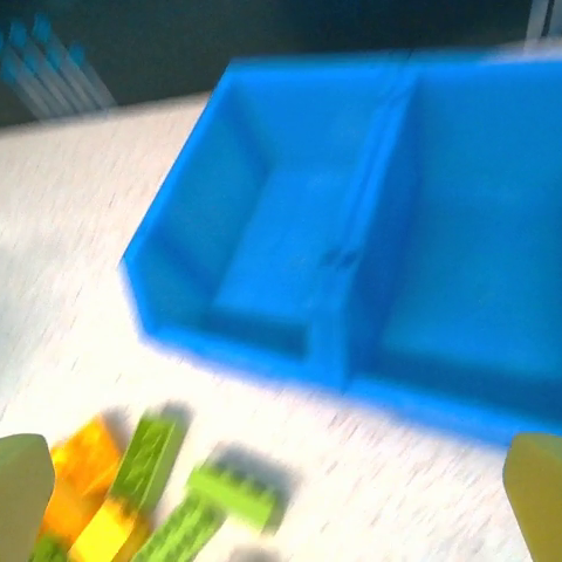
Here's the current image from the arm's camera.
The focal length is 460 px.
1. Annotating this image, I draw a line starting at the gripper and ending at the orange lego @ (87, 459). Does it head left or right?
left
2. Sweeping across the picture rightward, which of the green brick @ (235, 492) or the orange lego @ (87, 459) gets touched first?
the orange lego
